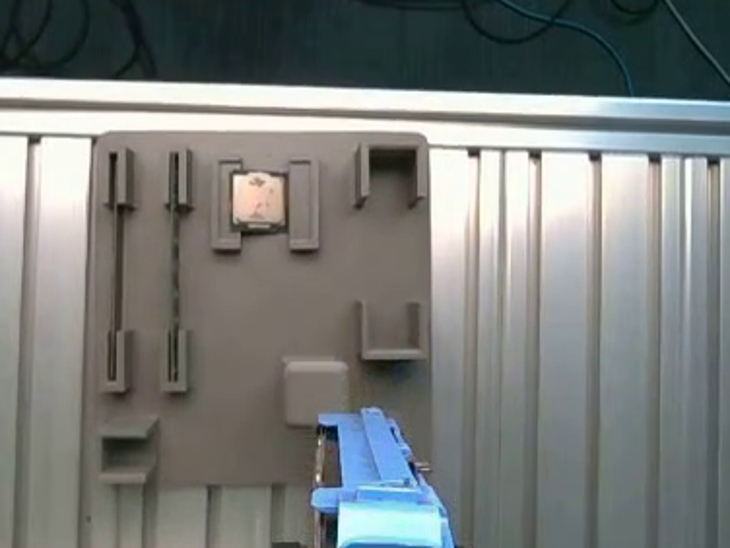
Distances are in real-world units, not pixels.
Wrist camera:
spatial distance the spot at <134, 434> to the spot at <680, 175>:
375 mm.
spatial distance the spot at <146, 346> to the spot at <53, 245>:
87 mm.
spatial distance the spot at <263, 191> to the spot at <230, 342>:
95 mm.
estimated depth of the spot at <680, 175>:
505 mm.
